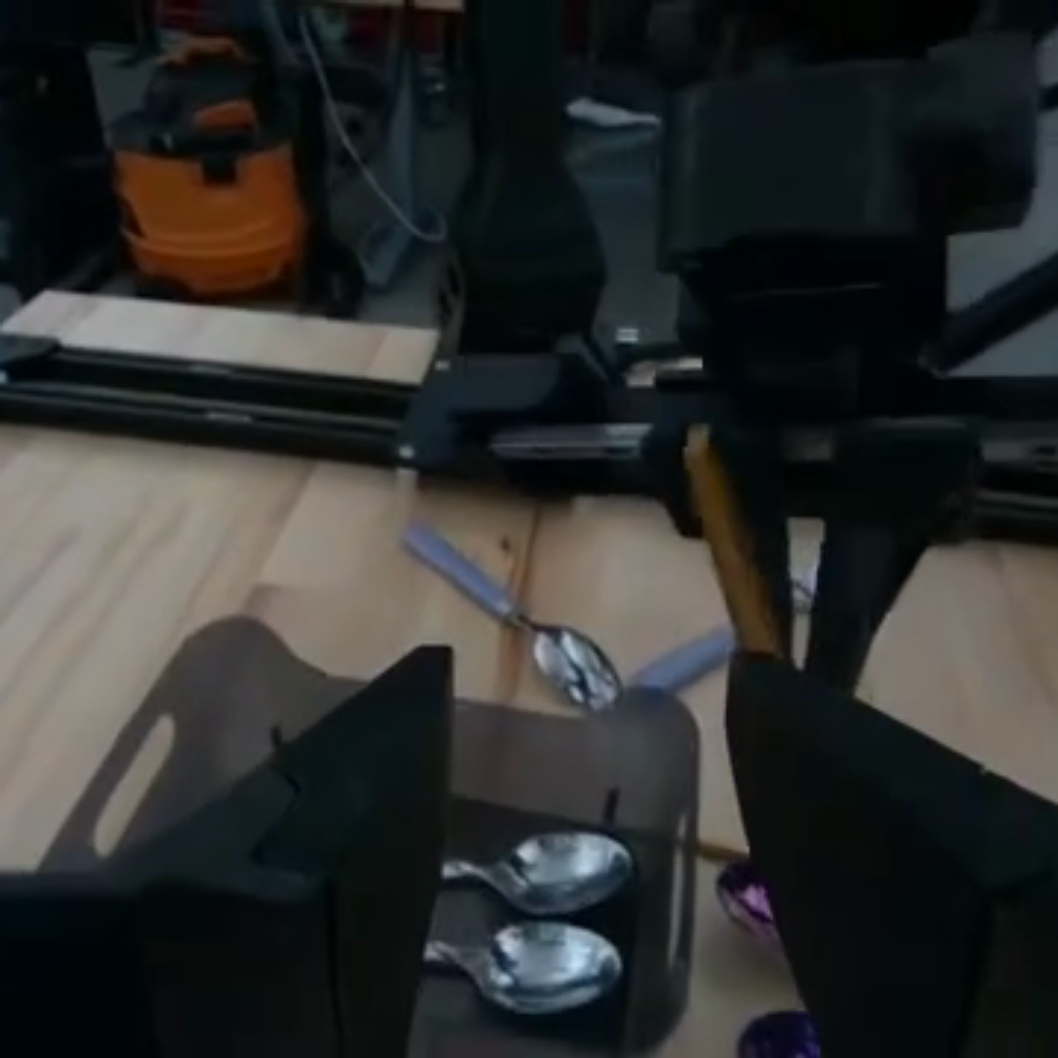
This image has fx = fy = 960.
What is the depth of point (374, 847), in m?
0.069
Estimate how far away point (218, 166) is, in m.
2.338
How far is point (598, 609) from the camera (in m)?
0.500
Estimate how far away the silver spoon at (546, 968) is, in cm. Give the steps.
Real size ≈ 5.9 cm
Edges: (454, 968), (621, 968)
Size in the image = 621 − 454 = 167 px
Distance from the camera = focal length × real size ÷ size in the image = 960 × 5.9 ÷ 167 = 33.9 cm
